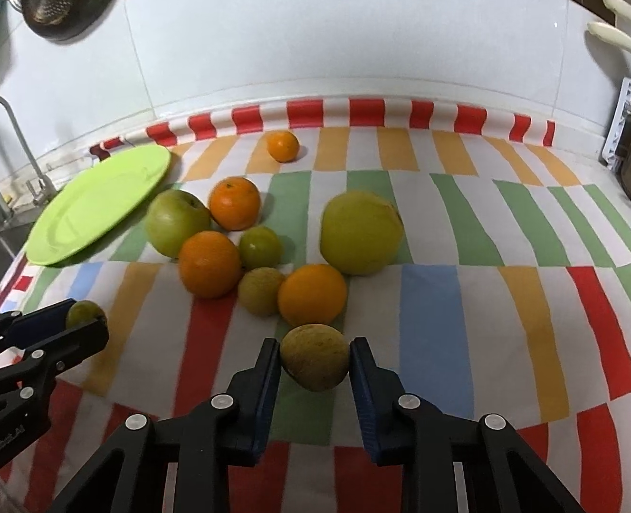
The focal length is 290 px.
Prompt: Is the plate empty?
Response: Yes, there is nothing on the plate.

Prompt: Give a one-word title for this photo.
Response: Fruit

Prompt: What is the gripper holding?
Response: A round, brownish-yellow fruit

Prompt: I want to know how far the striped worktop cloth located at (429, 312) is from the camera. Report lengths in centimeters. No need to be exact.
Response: 16

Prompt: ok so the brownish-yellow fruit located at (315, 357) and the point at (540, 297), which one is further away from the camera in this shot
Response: point at (540, 297)

